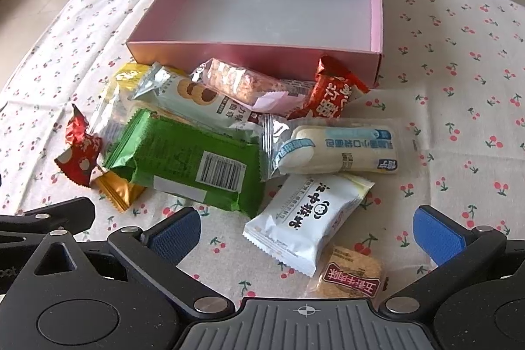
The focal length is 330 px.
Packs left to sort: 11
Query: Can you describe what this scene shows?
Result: A pile of individually wrapped snacks in green, white, red and clear wrappers lies in front of an open pink box. They rest on a pale cloth with a small cherry print. A black gripper with blue pads on its jaws is at the bottom of the view.
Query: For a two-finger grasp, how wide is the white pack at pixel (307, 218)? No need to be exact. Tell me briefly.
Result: For the white pack at pixel (307, 218), the width is 2 inches.
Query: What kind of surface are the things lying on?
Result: A white cherry-print tablecloth
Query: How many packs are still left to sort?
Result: 11 packs
